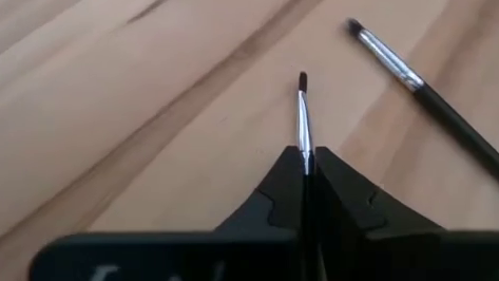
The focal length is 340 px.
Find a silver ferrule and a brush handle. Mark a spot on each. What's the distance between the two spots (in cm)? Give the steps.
Silver ferrule: pixel (383, 52), depth ≈ 13.0 cm
Brush handle: pixel (450, 120), depth ≈ 12.2 cm
Difference in the image plane ≈ 3.4 cm
Depth difference = 13.0 - 12.2 = 0.8 cm
Distance = √(difference in the image plane² + depth difference²) = √(3.4² + 0.8²) = 3.5 cm
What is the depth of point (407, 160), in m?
0.116
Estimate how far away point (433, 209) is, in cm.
10.9
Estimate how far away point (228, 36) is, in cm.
12.8
